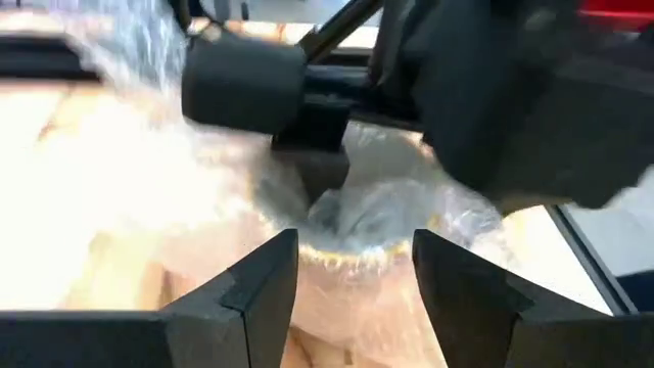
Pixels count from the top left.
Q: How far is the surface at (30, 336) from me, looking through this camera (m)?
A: 0.03
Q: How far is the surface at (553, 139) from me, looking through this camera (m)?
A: 0.08
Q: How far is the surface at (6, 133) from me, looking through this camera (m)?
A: 0.32
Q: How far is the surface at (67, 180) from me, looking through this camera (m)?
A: 0.29
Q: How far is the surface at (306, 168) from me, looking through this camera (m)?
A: 0.16
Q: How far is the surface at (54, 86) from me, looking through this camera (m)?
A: 0.38
